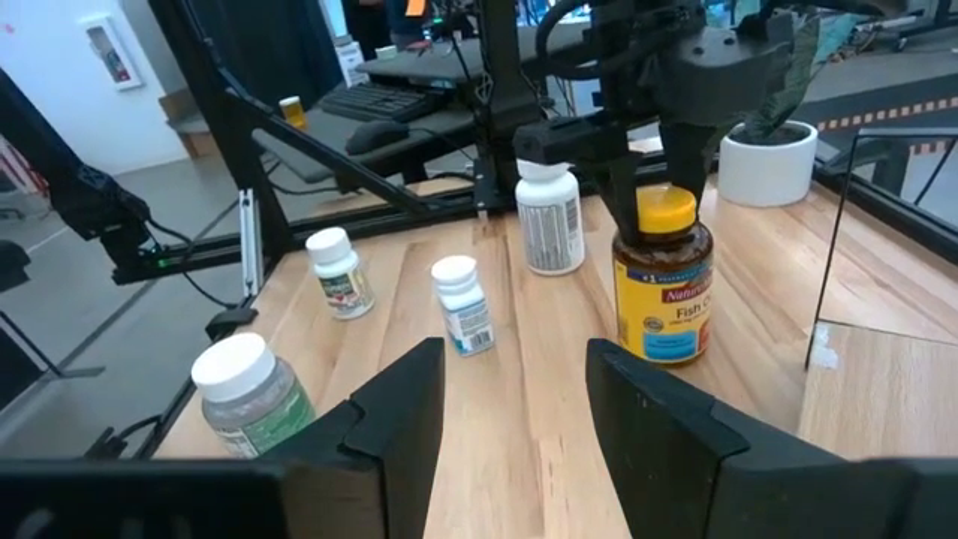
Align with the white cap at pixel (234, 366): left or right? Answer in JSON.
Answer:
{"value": "left"}
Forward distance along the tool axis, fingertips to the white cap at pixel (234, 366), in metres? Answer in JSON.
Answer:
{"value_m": 0.176}
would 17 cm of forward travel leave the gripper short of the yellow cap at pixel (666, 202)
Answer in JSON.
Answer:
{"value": true}
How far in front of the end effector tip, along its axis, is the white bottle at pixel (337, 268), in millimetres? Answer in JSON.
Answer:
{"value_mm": 383}
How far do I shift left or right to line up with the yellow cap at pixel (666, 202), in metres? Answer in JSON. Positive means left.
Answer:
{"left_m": -0.121}
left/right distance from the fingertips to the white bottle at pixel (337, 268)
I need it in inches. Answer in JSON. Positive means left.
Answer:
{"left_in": 6.2}
